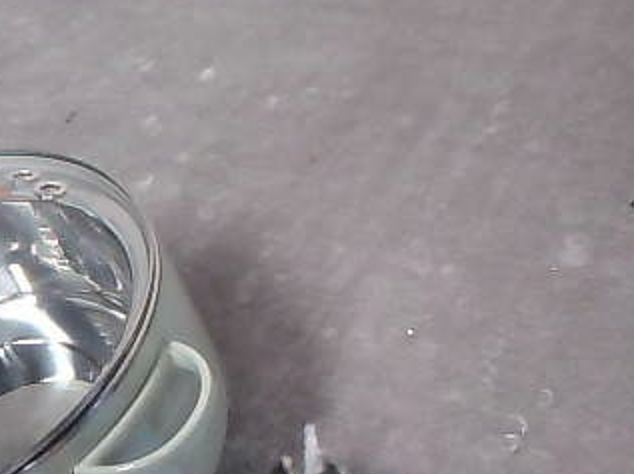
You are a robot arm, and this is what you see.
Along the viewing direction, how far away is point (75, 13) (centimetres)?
89.6 centimetres.
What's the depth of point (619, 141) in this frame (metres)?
0.606 metres.
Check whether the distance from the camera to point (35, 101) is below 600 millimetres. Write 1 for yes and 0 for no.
0
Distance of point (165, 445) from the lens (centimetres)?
36.4 centimetres.
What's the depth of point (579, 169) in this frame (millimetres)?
595 millimetres.
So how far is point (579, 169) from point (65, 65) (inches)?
18.6 inches.
